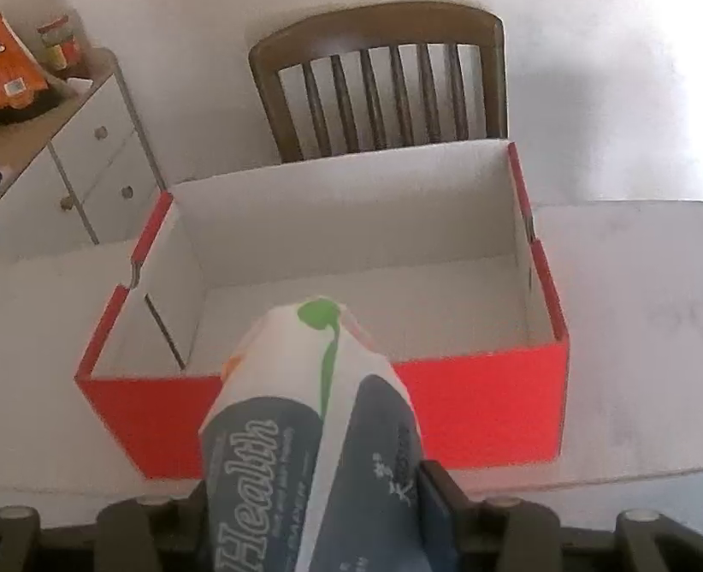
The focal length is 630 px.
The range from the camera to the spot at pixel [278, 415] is 4.5 inches.
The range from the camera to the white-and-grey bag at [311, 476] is 4.3 inches.
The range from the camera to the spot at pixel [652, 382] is 15.8 inches.
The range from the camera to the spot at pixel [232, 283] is 22.1 inches.
